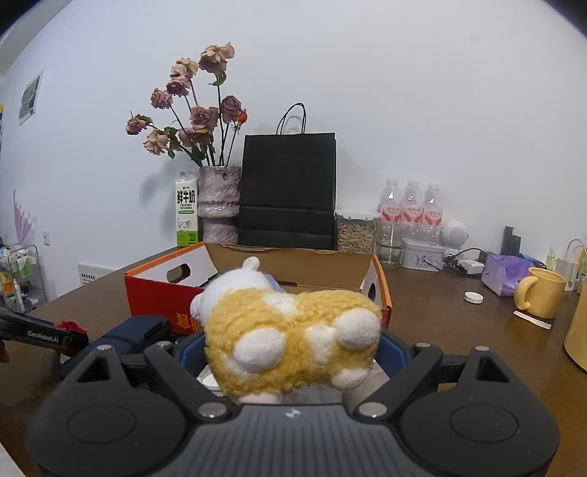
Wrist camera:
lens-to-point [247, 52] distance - 70.7 cm.
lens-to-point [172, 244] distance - 94.6 cm.
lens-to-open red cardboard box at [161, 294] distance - 30.4 cm.
